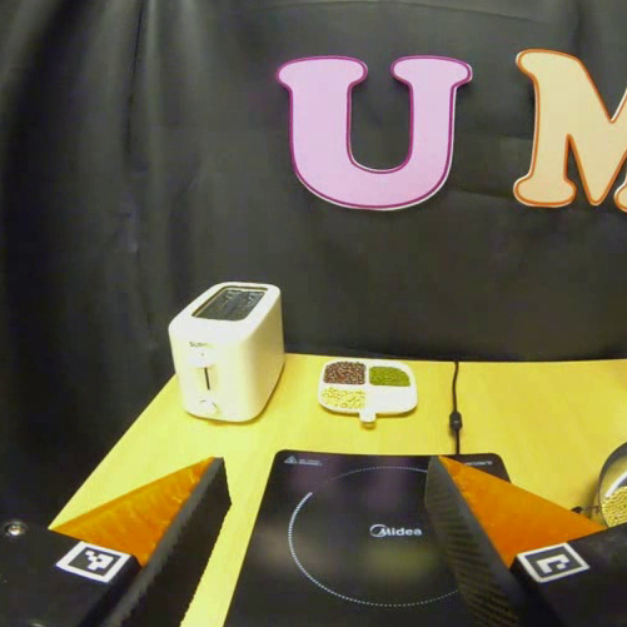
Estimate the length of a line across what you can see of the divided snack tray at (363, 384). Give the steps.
Actual span ≈ 15.3 cm
Edges: (318, 388), (415, 392)
Apparent span = √((415 − 318)² + (392 − 388)²) = 97 px
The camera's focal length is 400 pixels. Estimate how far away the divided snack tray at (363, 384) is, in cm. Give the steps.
Distance from the camera = focal length × actual span ÷ apparent span = 400 × 15.3 ÷ 97 = 63.1 cm
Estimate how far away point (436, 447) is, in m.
0.479
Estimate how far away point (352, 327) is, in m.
0.739
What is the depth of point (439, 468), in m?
0.133
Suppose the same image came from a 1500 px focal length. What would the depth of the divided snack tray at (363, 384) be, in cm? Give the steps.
Distance from the camera = focal length × actual span ÷ apparent span = 1500 × 15.3 ÷ 97 = 236.6 cm
